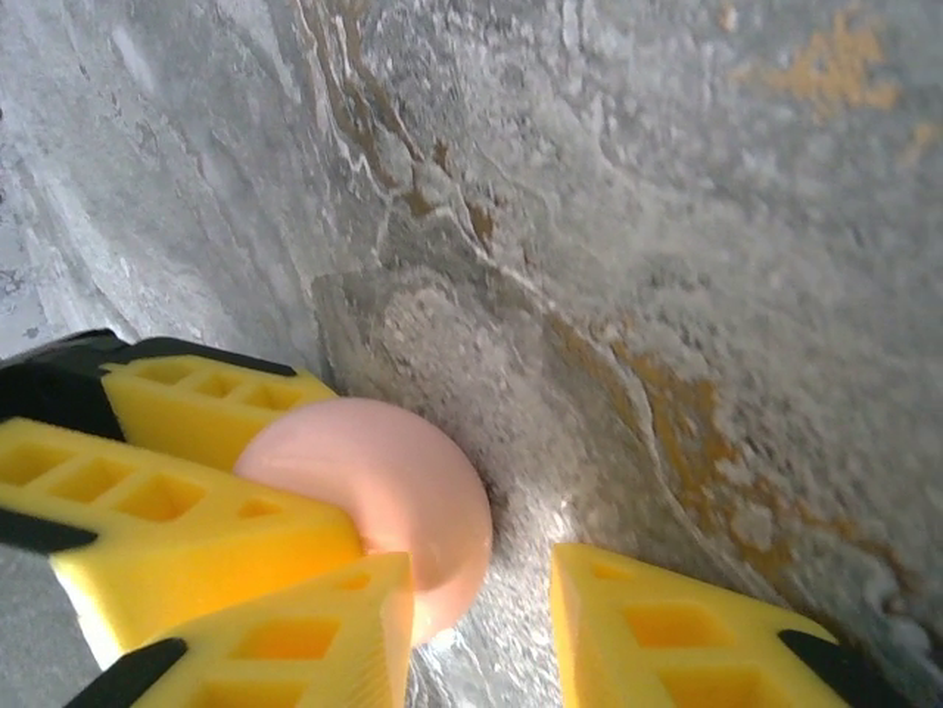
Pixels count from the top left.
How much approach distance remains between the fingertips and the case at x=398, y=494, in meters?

0.006 m

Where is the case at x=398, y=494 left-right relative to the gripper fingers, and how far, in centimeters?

1.3 cm left

